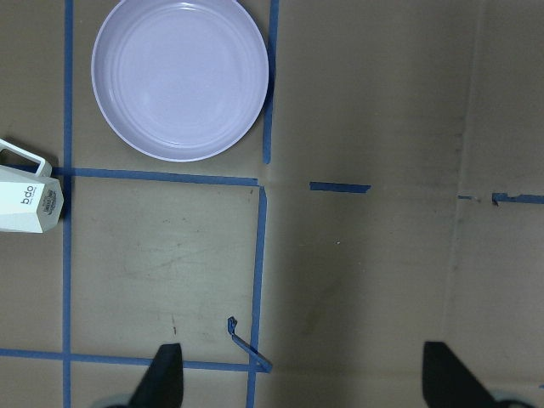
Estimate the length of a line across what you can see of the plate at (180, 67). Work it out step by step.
Physical span ≈ 19.9 cm
Opposite edges: (92, 80), (268, 80)
Span in the image = 268 − 92 = 176 px
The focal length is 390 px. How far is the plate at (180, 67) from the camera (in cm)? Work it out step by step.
Distance from the camera = focal length × physical span ÷ span in the image = 390 × 19.9 ÷ 176 = 44.1 cm
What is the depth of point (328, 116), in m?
0.470
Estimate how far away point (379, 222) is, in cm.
48.5
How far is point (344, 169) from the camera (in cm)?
47.8
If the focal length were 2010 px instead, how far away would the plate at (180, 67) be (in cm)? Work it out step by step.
Distance from the camera = focal length × physical span ÷ span in the image = 2010 × 19.9 ÷ 176 = 227.3 cm
